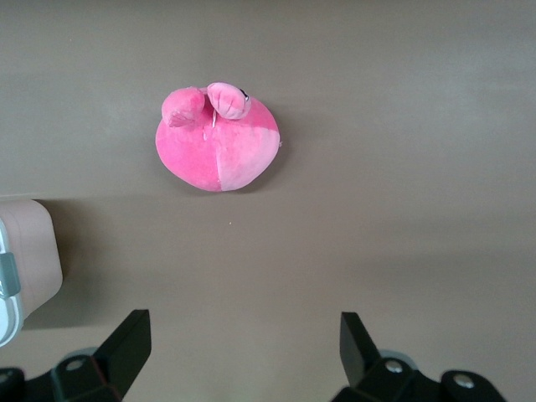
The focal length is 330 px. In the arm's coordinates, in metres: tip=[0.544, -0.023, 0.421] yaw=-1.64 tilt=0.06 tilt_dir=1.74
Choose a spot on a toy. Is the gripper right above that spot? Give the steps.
Toy: at (216, 134)
Spot straight below the gripper: (276, 204)
Gap right in the picture ≈ -0.073 m
Gap up in the picture ≈ 0.114 m
Picture right, in the arm's axes = (cos(yaw), sin(yaw)) = (cos(-1.64), sin(-1.64)) = (-0.069, -0.998)
Picture up, in the arm's axes = (-sin(yaw), cos(yaw)) = (0.998, -0.069)
Move = gap right × picture right + gap up × picture up = -0.073 × (-0.069, -0.998) + 0.114 × (0.998, -0.069) = (0.119, 0.065) m
New position = tip + move = (0.544, -0.023) + (0.119, 0.065) = (0.663, 0.042) m
Distance to move = √(0.119² + 0.065²) = 0.136 m
Lined up (within 0.02 m)? 0.136 ≥ 0.02, so no
